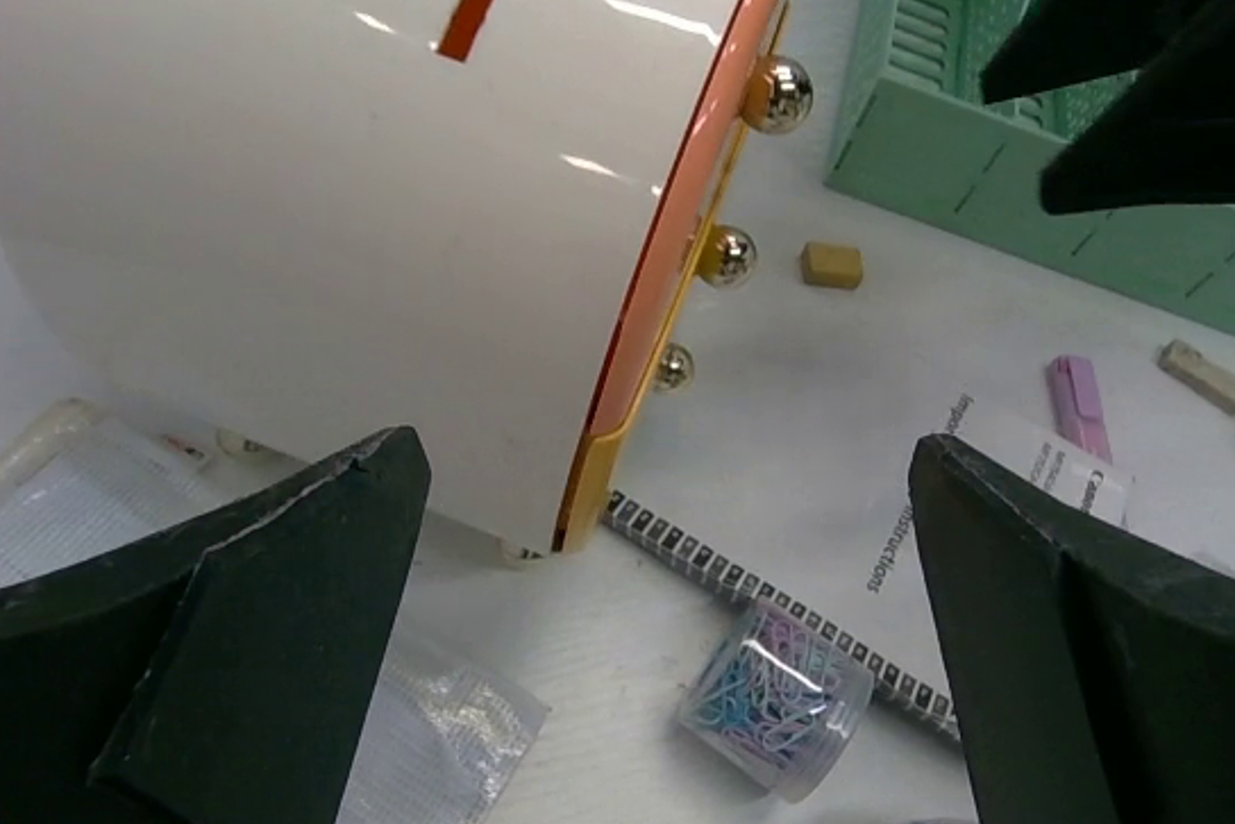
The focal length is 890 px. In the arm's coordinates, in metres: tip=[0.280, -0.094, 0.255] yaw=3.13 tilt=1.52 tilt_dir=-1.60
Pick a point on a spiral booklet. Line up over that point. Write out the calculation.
Spiral booklet: at (845, 579)
Spot straight below the gripper: (519, 754)
Error right in the image ≈ 0.134 m
Error up in the image ≈ 0.079 m
Image right, in the arm's axes = (cos(yaw), sin(yaw)) = (cos(3.13), sin(3.13)) = (-1.000, 0.012)
Image up, in the arm's axes = (-sin(yaw), cos(yaw)) = (-0.012, -1.000)
Move = error right × image right + error up × image up = 0.134 × (-1.000, 0.012) + 0.079 × (-0.012, -1.000) = (-0.135, -0.077) m
Goal = tip + move = (0.280, -0.094) + (-0.135, -0.077) = (0.145, -0.171) m
Length of the move = √((-0.135)² + (-0.077)²) = 0.155 m
Lined up already (within 0.02 m)? 0.155 ≥ 0.02, so no
